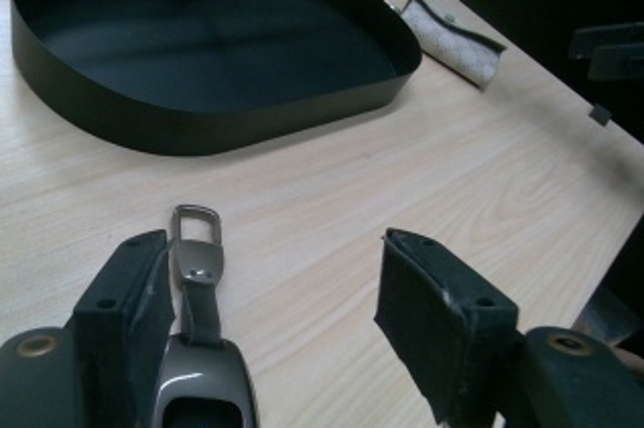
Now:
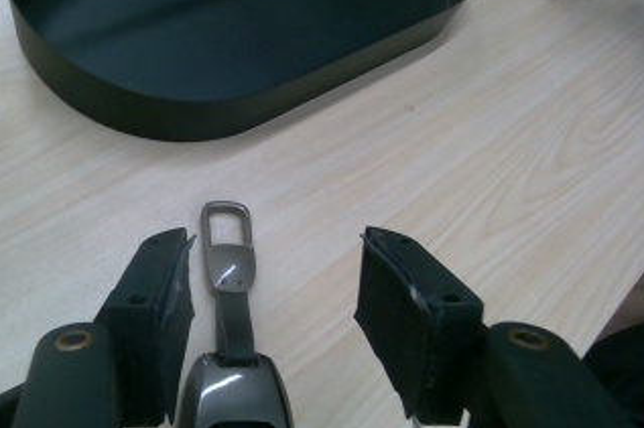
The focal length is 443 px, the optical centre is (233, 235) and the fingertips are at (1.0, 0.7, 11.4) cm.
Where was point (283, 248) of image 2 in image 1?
[251, 255]
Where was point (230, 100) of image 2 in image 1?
[205, 115]
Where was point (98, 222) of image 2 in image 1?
[71, 210]
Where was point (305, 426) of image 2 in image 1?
[270, 425]
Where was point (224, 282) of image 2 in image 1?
[193, 274]
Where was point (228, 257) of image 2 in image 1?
[197, 251]
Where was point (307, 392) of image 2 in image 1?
[272, 391]
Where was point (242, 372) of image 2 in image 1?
[207, 352]
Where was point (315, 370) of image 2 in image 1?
[280, 370]
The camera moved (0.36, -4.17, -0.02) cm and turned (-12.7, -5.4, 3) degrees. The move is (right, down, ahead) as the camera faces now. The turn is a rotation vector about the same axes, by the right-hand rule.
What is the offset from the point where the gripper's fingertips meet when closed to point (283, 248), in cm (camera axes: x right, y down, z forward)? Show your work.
Match in image 1: (251, 255)
Lens distortion: small
Corrected for the turn = (251, 255) rotated by (12.7, 5.4, -3) degrees = (292, 154)
Disparity in y = 154 − 248 = -94 px
Pixels from centre = 154 − 235 = -81 px
Depth = (focal length × move down − pixels from centre × move ahead) ÷ disparity = (443 × (-4.17) − (-81) × (-0.02)) ÷ (-94) = (-1847.31 − 1.62) ÷ (-94) = -1848.93 ÷ (-94) = 19.7 cm
Right of the camera = (x − centre x) × depth ÷ focal length = (283 − 233) × 19.7 ÷ 443 = 2.2 cm
Down from the camera = (y − centre y) × depth ÷ focal length = (248 − 235) × 19.7 ÷ 443 = 0.6 cm
From the fingertips = (right, down, depth) − fingertips = (2.2, 0.6, 19.7) − (1.0, 0.7, 11.4) = (1.2, -0.1, 8.3) cm
Between the fingers? no
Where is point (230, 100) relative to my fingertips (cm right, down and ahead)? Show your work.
Match in image 1: (205, 115)
Lens distortion: small
Corrected for the turn = (205, 115) rotated by (12.7, 5.4, -3) degrees = (237, 2)
Disparity in y = 2 − 100 = -98 px
Pixels from centre = 2 − 235 = -233 px
Depth = (focal length × move down − pixels from centre × move ahead) ÷ disparity = (443 × (-4.17) − (-233) × (-0.02)) ÷ (-98) = (-1847.31 − 4.66) ÷ (-98) = -1851.97 ÷ (-98) = 18.9 cm
Right of the camera = (x − centre x) × depth ÷ focal length = (230 − 233) × 18.9 ÷ 443 = -0.1 cm
Down from the camera = (y − centre y) × depth ÷ focal length = (100 − 235) × 18.9 ÷ 443 = -5.8 cm
From the fingertips = (right, down, depth) − fingertips = (-0.1, -5.8, 18.9) − (1.0, 0.7, 11.4) = (-1.1, -6.5, 7.5) cm
Between the fingers? no
